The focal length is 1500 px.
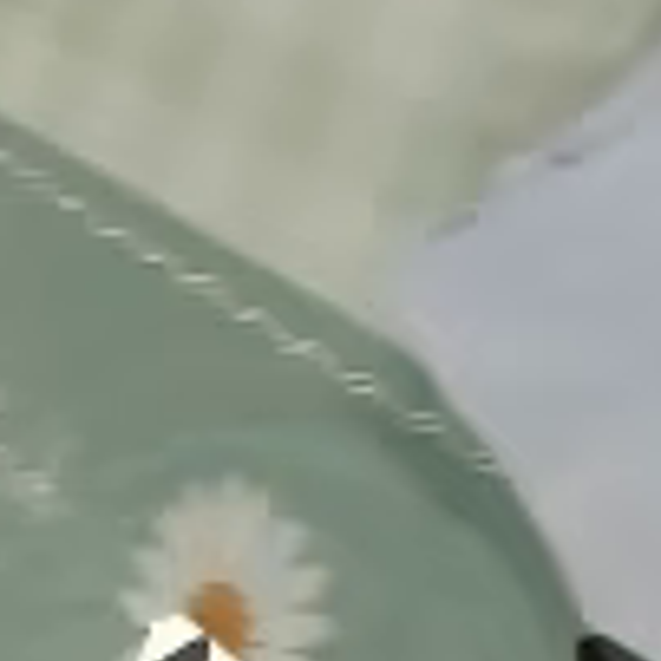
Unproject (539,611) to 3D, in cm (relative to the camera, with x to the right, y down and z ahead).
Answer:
(6.6, 8.9, 46.8)

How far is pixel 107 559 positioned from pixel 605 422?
0.276 m

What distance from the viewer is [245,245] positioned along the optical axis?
57.1cm

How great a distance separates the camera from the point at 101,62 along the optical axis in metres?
0.641

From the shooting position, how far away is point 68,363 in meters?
0.652

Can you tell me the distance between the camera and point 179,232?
60.0 cm

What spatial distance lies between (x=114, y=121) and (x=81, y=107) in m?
0.025

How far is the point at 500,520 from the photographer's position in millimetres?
480

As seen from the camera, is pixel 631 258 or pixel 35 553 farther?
pixel 35 553

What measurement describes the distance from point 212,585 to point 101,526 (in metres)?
0.074

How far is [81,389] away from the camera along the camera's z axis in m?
0.644

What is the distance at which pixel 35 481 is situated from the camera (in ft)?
2.186

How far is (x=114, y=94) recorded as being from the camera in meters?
0.633

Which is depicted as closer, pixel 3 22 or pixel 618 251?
pixel 618 251

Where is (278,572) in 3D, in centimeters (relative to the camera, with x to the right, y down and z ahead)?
(-1.9, 9.0, 55.5)

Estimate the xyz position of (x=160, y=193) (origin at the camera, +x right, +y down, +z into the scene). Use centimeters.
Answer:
(-6.8, -5.5, 61.0)

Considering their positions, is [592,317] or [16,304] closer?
[592,317]

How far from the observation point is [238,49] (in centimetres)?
57.5

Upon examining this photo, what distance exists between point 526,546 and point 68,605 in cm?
25.1

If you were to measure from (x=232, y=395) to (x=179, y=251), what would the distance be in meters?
0.065

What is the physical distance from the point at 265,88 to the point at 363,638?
20.6 cm
